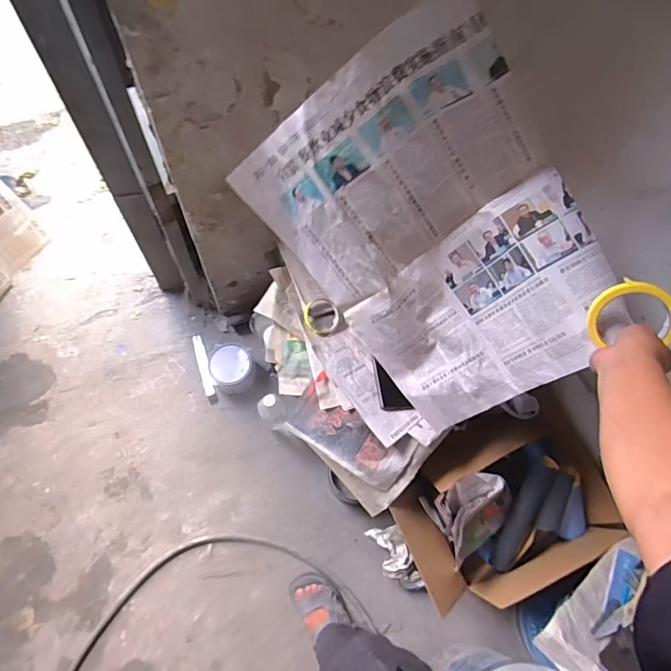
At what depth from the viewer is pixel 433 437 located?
97.2 cm

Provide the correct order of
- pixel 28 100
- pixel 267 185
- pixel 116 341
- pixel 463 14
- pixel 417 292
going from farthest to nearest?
pixel 28 100
pixel 116 341
pixel 417 292
pixel 267 185
pixel 463 14

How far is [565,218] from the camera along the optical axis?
61.9cm

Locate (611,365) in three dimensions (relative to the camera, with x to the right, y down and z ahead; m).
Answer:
(0.310, 0.033, 0.499)

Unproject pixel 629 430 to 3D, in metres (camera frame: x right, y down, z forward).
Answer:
(0.268, 0.087, 0.405)

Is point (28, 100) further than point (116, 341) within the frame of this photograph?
Yes

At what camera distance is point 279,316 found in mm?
1055

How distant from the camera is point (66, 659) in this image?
3.661ft

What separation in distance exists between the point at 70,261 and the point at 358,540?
4.669ft

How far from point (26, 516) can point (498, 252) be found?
139.6cm

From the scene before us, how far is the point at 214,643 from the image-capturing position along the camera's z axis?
3.758 feet

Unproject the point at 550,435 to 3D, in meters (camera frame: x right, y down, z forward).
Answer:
(0.538, 0.249, 1.112)

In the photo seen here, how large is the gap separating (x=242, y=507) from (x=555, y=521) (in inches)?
32.47

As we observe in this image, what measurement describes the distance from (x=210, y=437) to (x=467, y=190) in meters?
1.041

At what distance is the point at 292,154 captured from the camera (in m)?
0.611

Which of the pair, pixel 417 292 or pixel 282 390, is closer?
pixel 417 292

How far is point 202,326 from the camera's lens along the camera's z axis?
149.6cm

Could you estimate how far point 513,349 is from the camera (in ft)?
2.259

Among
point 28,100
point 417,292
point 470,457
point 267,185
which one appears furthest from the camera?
point 28,100

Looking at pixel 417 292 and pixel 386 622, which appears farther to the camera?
pixel 386 622

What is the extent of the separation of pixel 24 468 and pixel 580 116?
63.87 inches

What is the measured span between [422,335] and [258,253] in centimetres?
72.0

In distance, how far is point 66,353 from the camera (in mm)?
1440
